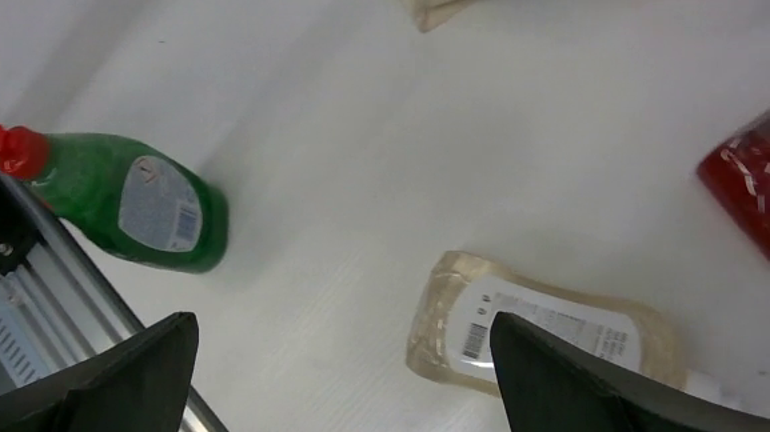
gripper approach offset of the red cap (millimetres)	157
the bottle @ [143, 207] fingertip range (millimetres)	274
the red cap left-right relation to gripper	left
